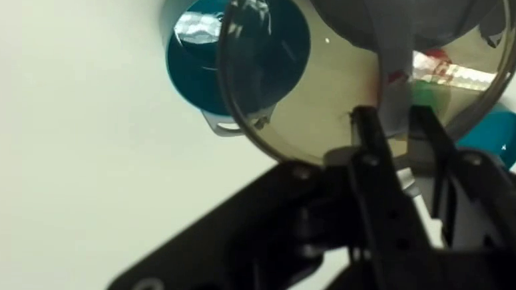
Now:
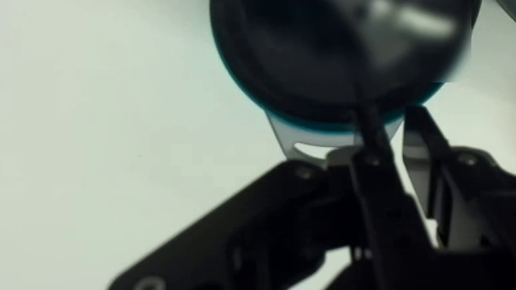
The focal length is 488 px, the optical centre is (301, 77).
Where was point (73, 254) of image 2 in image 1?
[70, 192]
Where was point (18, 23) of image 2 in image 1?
[21, 55]
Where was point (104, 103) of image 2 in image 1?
[83, 97]
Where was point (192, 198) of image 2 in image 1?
[146, 149]
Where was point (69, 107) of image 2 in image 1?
[60, 102]
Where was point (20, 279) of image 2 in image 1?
[35, 211]
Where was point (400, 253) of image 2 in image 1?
on the gripper
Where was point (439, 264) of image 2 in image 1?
on the gripper
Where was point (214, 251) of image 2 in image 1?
on the gripper
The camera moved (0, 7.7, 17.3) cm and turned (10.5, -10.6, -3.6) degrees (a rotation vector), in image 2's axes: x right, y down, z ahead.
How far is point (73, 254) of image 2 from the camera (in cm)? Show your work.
In image 1: (70, 192)
Lens distortion: small
Without the rotation = (70, 192) rotated by (-10.5, 10.6, 3.6) degrees = (154, 268)
Parallax in x = 154 − 73 = 81 px
Pixels from centre = 154 − 301 = -147 px
Depth = (focal length × move right − pixels from centre × move ahead) / parallax = (488 × 0 − (-147) × 17.3) / 81 = (0 − (-2543.1)) / 81 = 2543.1 / 81 = 31.4 cm
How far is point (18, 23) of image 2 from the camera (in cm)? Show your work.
In image 1: (21, 55)
Lens distortion: small
Without the rotation = (21, 55) rotated by (-10.5, 10.6, 3.6) degrees = (129, 130)
Parallax in x = 129 − 18 = 111 px
Pixels from centre = 129 − 301 = -172 px
Depth = (focal length × move right − pixels from centre × move ahead) / parallax = (488 × 0 − (-172) × 17.3) / 111 = (0 − (-2975.6)) / 111 = 2975.6 / 111 = 26.8 cm
